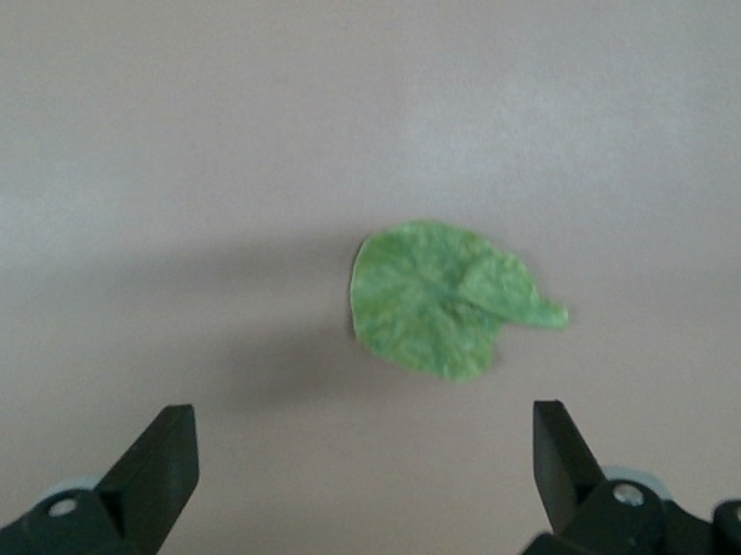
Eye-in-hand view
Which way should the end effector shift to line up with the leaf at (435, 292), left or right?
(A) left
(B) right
B
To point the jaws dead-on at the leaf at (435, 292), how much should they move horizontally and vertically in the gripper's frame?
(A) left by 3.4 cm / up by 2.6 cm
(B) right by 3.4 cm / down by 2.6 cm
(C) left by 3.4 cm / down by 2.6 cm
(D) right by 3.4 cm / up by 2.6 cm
B
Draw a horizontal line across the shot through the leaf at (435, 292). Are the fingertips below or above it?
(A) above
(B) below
B
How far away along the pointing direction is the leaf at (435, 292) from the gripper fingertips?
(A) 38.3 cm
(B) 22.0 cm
B
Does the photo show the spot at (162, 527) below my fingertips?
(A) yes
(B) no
A
